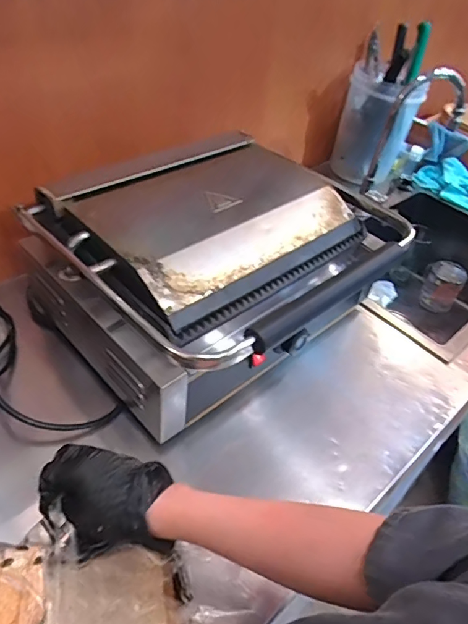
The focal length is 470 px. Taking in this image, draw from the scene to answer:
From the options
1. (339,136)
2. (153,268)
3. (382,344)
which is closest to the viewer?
(153,268)

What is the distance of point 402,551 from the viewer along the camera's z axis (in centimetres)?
32.0

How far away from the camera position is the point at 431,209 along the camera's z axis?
1.171 meters

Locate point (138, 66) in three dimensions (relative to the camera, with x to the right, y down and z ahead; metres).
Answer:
(-0.148, -0.381, 0.728)

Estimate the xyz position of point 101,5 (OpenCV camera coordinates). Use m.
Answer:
(-0.172, -0.399, 0.612)

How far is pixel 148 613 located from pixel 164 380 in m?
0.209

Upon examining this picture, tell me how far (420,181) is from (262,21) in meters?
0.561

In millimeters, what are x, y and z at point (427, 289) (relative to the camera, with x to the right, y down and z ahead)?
(468, -54, 1126)

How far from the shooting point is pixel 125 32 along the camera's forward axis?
671mm

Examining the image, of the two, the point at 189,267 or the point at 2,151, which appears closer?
the point at 189,267

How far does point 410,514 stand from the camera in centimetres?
34.2

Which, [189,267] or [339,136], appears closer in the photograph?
[189,267]

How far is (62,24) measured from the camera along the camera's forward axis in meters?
0.596

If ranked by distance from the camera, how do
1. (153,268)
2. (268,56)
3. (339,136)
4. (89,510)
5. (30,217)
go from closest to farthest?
(89,510) → (153,268) → (30,217) → (268,56) → (339,136)

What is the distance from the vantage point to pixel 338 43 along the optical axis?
959 mm

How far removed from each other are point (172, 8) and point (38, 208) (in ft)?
1.226

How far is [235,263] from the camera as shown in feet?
1.829

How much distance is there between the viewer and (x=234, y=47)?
0.827 meters

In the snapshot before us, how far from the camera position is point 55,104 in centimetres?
65.6

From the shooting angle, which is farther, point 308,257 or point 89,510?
point 308,257

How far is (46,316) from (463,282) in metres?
0.915

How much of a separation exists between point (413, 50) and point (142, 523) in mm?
1046

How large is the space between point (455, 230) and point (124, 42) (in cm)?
88.5
